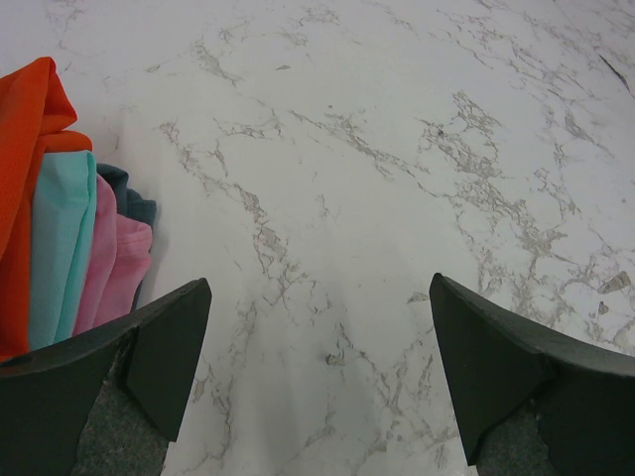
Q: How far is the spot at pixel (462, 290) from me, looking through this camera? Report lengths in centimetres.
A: Roughly 12.6 centimetres.
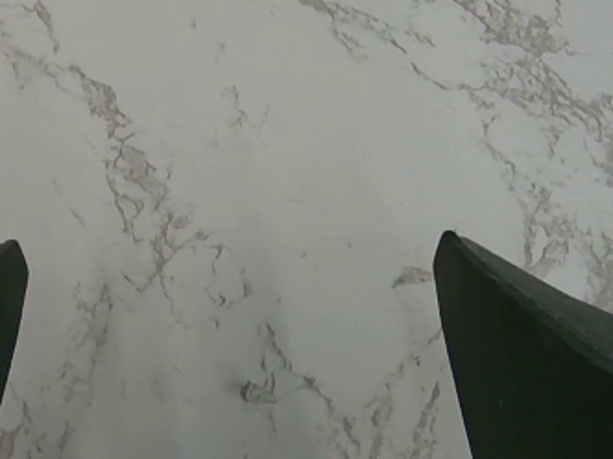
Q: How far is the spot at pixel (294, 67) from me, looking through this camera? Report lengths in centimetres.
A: Roughly 26.9 centimetres.
